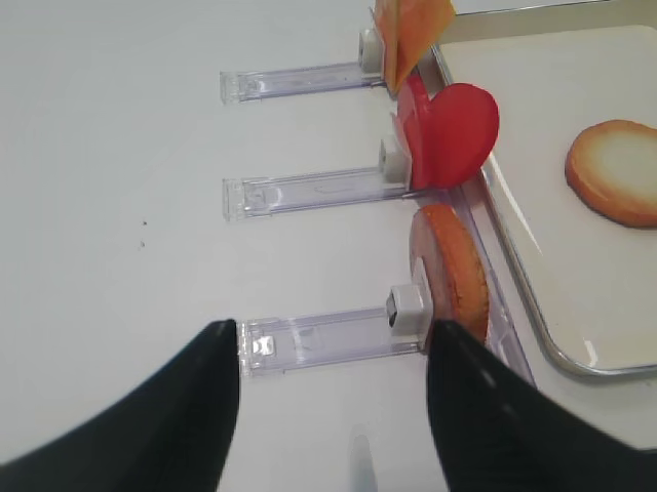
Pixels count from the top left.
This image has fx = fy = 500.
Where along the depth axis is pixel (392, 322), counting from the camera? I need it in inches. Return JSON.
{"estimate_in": 12.1}
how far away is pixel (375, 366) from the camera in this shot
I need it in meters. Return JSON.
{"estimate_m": 0.322}
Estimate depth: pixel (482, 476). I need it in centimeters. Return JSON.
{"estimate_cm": 8.2}
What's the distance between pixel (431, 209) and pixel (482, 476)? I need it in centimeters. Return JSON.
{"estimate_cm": 20.8}
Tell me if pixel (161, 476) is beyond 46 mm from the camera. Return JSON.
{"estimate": true}
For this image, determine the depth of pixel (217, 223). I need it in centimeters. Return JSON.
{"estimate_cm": 39.3}
